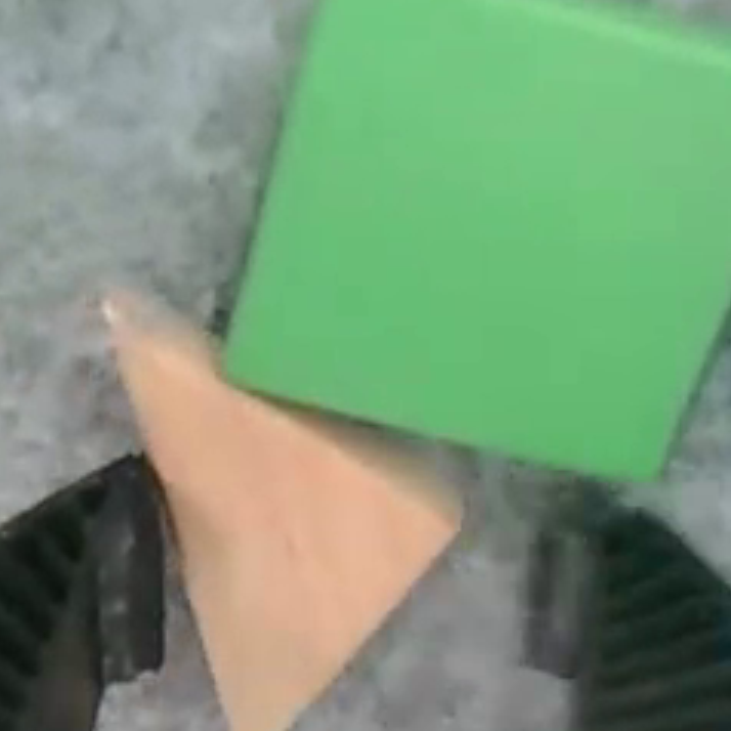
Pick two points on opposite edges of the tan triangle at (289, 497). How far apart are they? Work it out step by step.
Real size ≈ 2.1 cm
Edge pixels: (175, 533), (413, 459)
Size in the image = sqrt((413 - 175)^2 + (533 - 459)^2) = 249 px
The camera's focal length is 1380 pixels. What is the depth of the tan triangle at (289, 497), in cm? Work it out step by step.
Distance = focal length * real size / size in the image = 1380 * 2.1 / 249 = 11.6 cm
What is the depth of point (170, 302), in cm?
11.8
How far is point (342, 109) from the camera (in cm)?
10.4
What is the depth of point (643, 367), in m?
0.109
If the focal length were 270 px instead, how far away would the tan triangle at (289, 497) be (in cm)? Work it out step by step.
Distance = focal length * real size / size in the image = 270 * 2.1 / 249 = 2.3 cm
